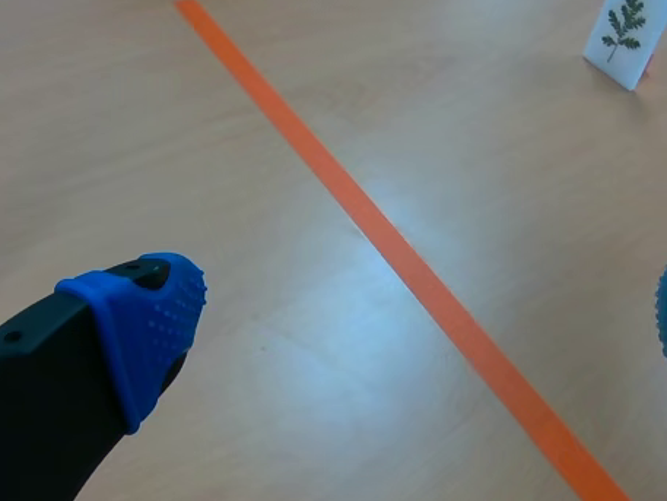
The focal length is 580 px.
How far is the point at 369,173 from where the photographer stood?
390mm

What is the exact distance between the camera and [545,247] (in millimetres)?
352

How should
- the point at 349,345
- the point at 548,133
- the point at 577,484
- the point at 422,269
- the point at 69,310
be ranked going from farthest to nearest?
the point at 548,133
the point at 422,269
the point at 349,345
the point at 577,484
the point at 69,310

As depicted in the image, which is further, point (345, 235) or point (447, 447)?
point (345, 235)

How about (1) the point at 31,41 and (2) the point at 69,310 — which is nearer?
(2) the point at 69,310

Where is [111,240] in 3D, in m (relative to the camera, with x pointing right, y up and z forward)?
(-0.134, 0.006, 0.362)

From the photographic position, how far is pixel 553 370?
1.000 feet

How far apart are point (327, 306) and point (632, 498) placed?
18.5 cm

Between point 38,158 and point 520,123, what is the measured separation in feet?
1.108

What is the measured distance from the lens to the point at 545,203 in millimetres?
373

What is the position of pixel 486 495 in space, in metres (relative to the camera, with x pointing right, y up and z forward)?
(0.074, -0.118, 0.269)

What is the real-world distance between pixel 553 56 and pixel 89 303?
0.468 m

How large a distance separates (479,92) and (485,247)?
14.8cm

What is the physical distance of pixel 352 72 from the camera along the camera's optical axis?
0.451 meters

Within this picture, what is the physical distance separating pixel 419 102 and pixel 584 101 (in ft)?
0.429

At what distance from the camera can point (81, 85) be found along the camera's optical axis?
1.458 feet

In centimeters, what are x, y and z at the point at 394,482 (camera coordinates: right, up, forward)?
(3.0, -11.2, 27.4)

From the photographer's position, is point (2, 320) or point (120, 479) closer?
point (120, 479)

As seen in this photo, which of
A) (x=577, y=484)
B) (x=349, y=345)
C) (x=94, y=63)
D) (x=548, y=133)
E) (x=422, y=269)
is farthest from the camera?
(x=94, y=63)

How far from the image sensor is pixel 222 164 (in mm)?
396

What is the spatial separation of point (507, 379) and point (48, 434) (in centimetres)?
26.4

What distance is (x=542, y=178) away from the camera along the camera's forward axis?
386 mm

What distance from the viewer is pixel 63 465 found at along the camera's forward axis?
0.266 ft
